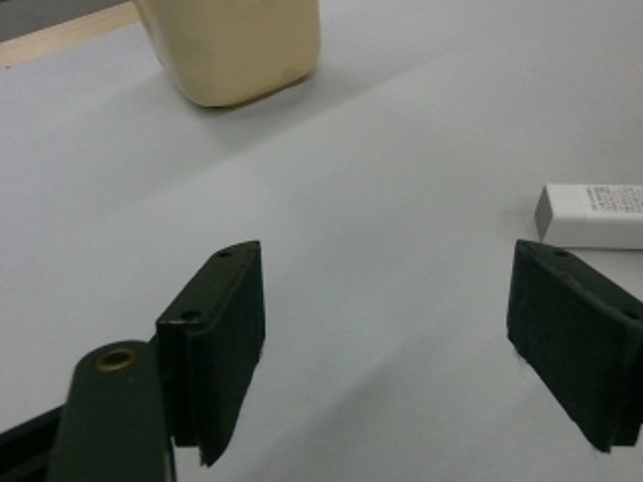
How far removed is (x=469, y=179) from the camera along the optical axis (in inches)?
7.99

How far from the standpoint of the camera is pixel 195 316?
7.4 cm

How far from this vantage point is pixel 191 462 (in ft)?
0.44

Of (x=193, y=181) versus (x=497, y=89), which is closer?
(x=193, y=181)

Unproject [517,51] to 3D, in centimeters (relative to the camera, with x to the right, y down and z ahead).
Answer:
(12.8, -12.4, 27.6)

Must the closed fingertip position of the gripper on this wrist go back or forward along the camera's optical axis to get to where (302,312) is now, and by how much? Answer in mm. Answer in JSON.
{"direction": "forward", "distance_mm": 53}

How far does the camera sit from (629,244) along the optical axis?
16.1 cm

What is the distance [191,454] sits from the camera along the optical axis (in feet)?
0.44

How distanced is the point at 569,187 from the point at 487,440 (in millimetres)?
102

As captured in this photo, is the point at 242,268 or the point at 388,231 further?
the point at 388,231

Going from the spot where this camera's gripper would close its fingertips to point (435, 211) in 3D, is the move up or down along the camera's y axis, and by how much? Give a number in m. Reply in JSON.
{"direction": "up", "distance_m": 0.021}

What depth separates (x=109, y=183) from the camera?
0.22m

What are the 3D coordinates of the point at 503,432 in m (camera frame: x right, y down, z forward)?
(0.057, 0.060, 0.131)

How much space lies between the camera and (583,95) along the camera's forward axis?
23.9 cm

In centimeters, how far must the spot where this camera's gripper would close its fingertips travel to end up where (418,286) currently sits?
6.0

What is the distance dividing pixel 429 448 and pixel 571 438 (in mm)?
44

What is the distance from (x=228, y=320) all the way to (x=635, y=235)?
15.9 cm

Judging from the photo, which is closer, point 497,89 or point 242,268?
point 242,268

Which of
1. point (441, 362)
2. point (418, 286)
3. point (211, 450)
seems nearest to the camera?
point (211, 450)

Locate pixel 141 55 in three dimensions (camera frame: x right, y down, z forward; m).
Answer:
(-0.121, -0.126, 0.303)

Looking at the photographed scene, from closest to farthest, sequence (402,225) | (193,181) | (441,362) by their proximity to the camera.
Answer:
(441,362), (402,225), (193,181)

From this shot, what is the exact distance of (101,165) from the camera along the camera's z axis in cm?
23.2

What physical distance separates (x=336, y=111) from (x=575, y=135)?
128 millimetres

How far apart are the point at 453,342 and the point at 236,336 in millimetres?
96

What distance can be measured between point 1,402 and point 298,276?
0.11 meters

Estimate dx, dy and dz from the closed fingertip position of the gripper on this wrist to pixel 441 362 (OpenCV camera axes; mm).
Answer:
(24, 34, 35)

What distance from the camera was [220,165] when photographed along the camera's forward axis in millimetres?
224
